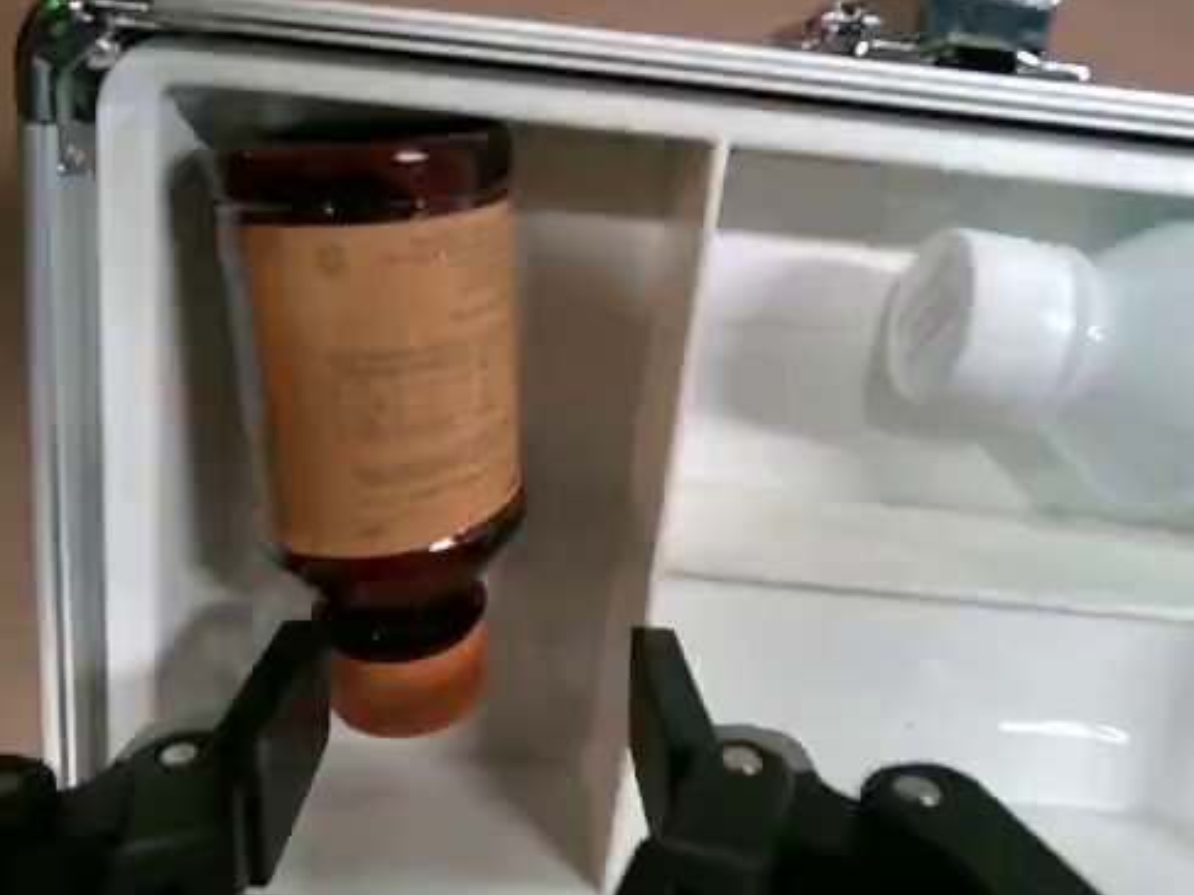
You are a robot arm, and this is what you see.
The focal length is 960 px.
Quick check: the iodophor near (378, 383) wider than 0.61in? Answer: Yep
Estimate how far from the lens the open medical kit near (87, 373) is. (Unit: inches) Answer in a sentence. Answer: In this image, the depth of the open medical kit near (87, 373) is roughly 5.4in.
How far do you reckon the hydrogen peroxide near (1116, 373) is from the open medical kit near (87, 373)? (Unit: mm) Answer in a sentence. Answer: The 3D distance between the hydrogen peroxide near (1116, 373) and the open medical kit near (87, 373) comes to 150mm.
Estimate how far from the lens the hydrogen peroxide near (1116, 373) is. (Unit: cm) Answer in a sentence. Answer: Measured from the camera, the hydrogen peroxide near (1116, 373) is 13.9cm away.
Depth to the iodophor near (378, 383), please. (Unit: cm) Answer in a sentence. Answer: The distance from the camera to the iodophor near (378, 383) is 12.5cm.
